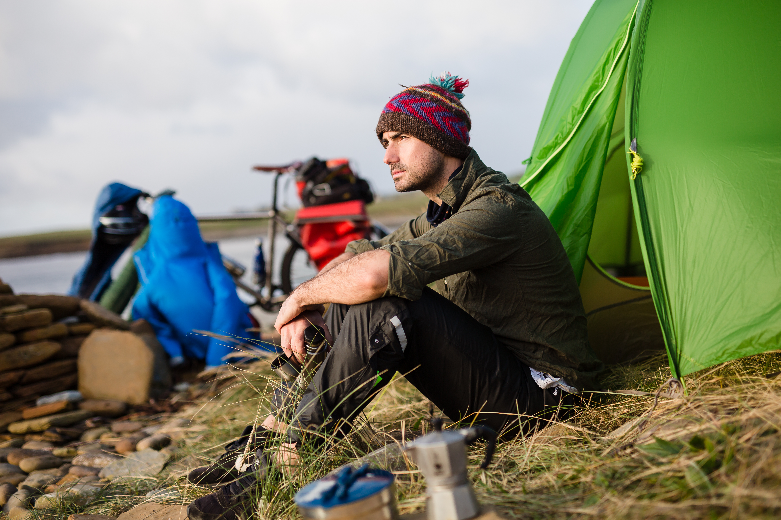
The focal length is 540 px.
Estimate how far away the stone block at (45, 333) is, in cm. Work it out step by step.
Edges: (16, 338), (68, 328)
Physical size ≈ 34.5 cm
Size in the image = sqrt((68 - 16)^2 + (338 - 328)^2) = 53 px
Distance = focal length * physical size / size in the image = 540 * 34.5 / 53 = 351.5 cm
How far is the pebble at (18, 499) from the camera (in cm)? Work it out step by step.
Edges: (2, 507), (30, 500)
Physical size ≈ 11.4 cm
Size in the image = sqrt((30 - 2)^2 + (507 - 500)^2) = 29 px
Distance = focal length * physical size / size in the image = 540 * 11.4 / 29 = 212.3 cm
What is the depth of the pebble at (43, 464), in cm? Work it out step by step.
Edges: (19, 467), (61, 459)
Physical size ≈ 20.6 cm
Size in the image = sqrt((61 - 19)^2 + (467 - 459)^2) = 43 px
Distance = focal length * physical size / size in the image = 540 * 20.6 / 43 = 258.7 cm
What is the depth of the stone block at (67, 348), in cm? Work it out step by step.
Edges: (52, 356), (86, 336)
Physical size ≈ 26.7 cm
Size in the image = sqrt((86 - 52)^2 + (356 - 336)^2) = 39 px
Distance = focal length * physical size / size in the image = 540 * 26.7 / 39 = 369.7 cm
